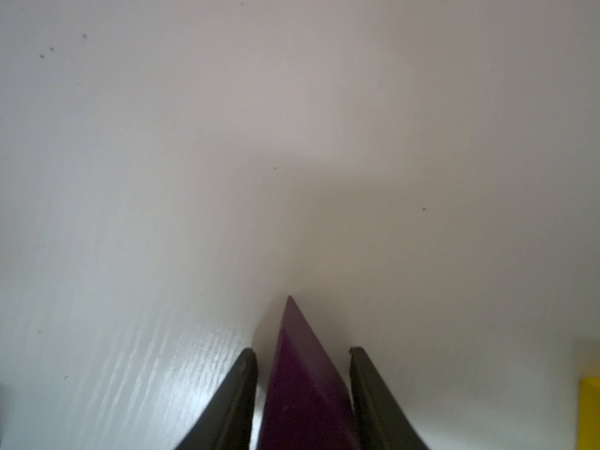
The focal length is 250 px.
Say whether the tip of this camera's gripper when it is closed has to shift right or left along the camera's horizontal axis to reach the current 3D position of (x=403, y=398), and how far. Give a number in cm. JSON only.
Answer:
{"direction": "right", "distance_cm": 4.1}

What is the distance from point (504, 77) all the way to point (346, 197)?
0.08 m

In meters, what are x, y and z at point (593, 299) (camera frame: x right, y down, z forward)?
(0.117, 0.028, 0.101)

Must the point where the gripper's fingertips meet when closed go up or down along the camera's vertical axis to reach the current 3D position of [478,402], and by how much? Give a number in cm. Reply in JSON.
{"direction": "down", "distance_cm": 1.8}

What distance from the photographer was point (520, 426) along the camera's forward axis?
0.10 meters

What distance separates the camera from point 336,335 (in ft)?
0.34

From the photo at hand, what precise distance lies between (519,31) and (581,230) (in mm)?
78

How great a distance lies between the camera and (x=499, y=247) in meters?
0.10

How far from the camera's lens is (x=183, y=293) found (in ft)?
0.33

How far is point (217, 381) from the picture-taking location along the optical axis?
0.10 meters

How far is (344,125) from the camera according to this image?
0.328 ft

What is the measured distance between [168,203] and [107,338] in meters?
0.06

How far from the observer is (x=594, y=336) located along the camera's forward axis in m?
0.10

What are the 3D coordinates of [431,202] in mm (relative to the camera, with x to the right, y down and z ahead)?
(53, -9, 101)

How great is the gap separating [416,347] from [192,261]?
95mm

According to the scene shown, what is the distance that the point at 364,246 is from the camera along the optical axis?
10.2cm

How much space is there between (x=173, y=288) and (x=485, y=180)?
0.13 metres

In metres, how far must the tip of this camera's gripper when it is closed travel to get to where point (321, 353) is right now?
0.009

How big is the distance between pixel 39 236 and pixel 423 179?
153 millimetres

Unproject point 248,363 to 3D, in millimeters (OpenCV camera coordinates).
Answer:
(-17, 44, 87)

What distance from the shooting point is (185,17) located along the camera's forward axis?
0.10 metres

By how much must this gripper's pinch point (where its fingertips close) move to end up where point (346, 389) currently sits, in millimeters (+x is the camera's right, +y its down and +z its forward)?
(18, 10, 3)
